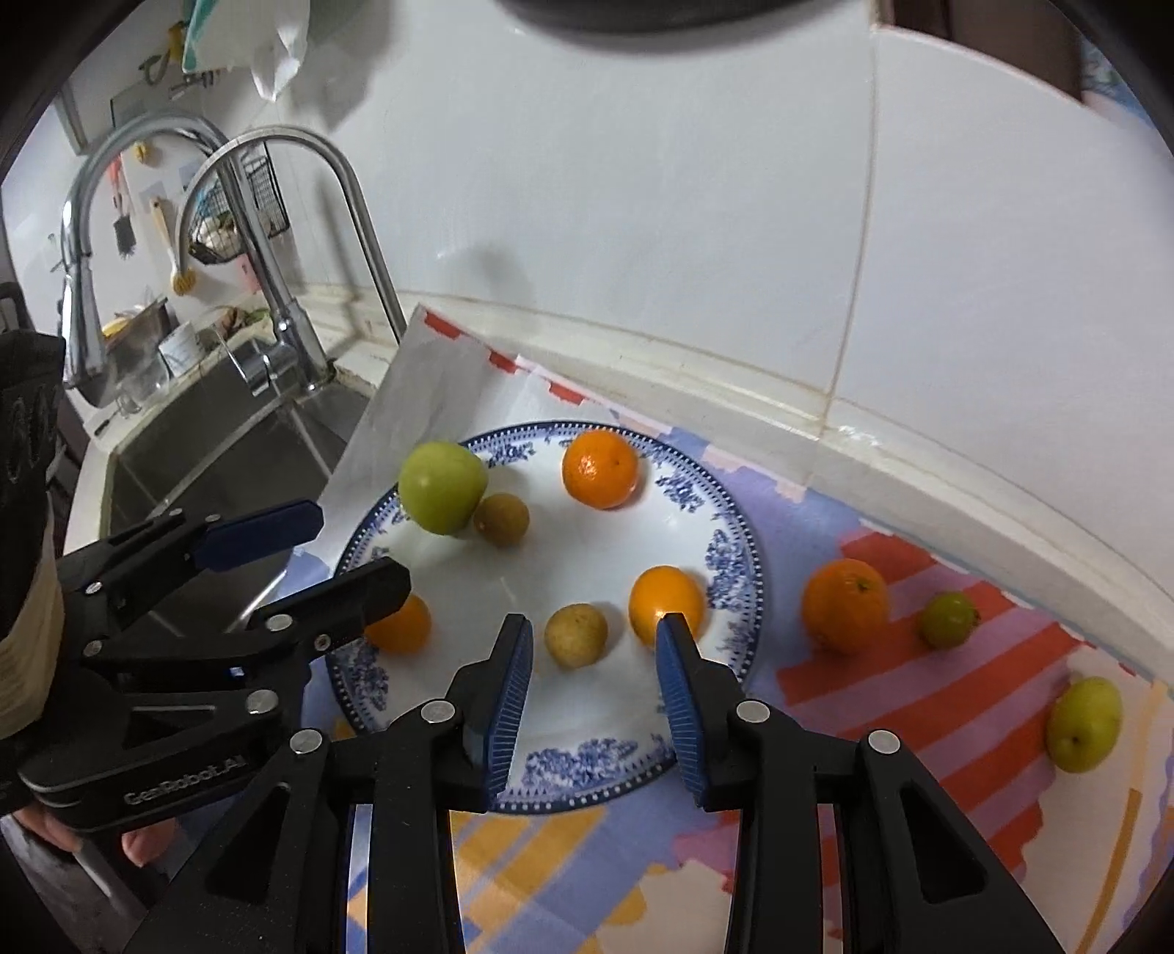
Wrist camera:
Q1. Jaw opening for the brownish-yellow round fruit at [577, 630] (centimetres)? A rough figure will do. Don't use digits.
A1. Three centimetres.

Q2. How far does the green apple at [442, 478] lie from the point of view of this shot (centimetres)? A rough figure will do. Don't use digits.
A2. Twenty-two centimetres.

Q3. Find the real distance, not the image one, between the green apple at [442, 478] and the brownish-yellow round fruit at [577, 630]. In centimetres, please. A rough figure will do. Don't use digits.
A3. Ten centimetres.

